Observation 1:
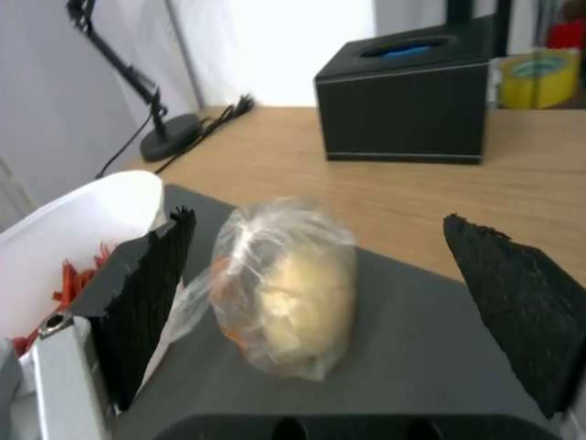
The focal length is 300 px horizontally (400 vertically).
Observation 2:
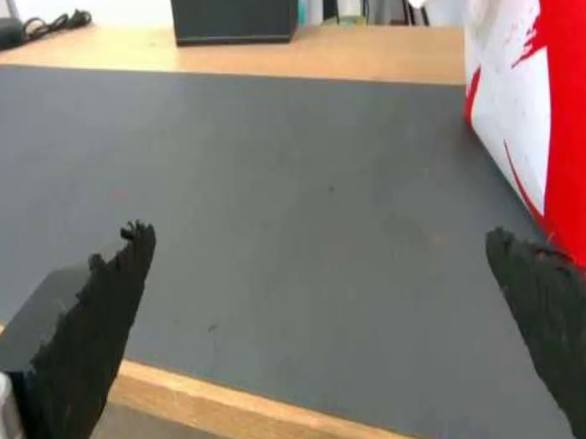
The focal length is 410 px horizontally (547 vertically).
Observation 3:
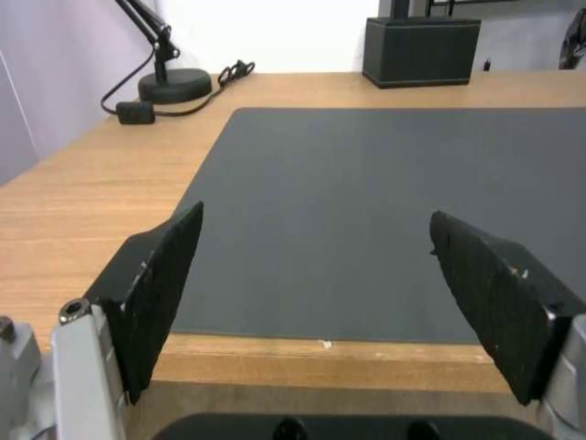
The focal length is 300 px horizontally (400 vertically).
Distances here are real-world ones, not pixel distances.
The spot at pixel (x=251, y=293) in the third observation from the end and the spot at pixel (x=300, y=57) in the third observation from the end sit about 0.438 meters from each other.
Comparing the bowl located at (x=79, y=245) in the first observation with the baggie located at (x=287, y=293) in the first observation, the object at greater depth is the bowl.
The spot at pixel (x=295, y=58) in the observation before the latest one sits 0.633 meters from the camera.
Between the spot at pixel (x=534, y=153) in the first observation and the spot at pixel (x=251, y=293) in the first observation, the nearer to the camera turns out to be the spot at pixel (x=251, y=293) in the first observation.
